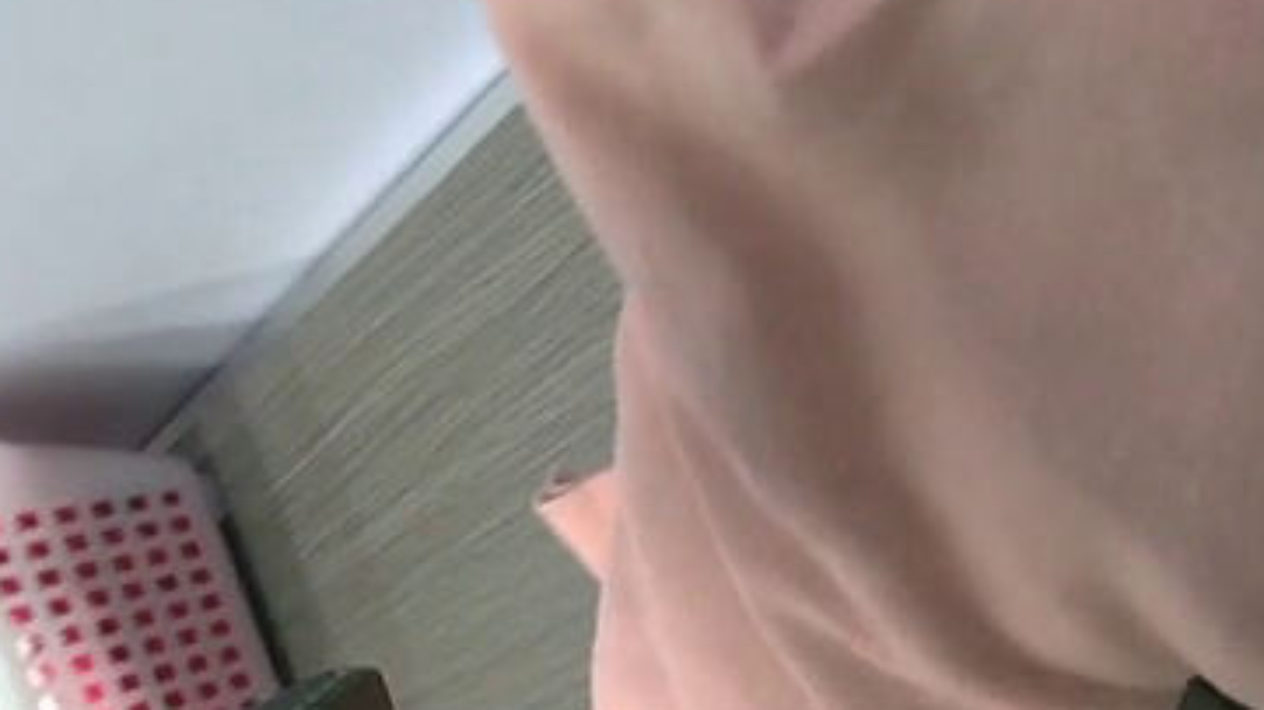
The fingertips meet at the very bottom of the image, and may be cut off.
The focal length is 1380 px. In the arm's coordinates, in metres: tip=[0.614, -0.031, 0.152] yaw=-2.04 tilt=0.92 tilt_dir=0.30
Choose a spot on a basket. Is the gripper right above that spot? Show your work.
Basket: pixel (89, 561)
Where the gripper would land: (834, 675)
Offset right in the picture ≈ -0.385 m
Offset up in the picture ≈ -0.075 m (measured parallel to the ground, though from here the point appears above the landing spot)
Picture right, in the arm's axes = (cos(yaw), sin(yaw)) = (cos(-2.04), sin(-2.04)) = (-0.452, -0.892)
Picture up, in the arm's axes = (-sin(yaw), cos(yaw)) = (0.892, -0.452)
Move = offset right × picture right + offset up × picture up = -0.385 × (-0.452, -0.892) + (-0.075) × (0.892, -0.452) = (0.107, 0.377) m
New position = tip + move = (0.614, -0.031) + (0.107, 0.377) = (0.721, 0.346) m
Distance to move = √(0.107² + 0.377²) = 0.392 m
Lined up (within 0.02 m)? 0.392 ≥ 0.02, so no
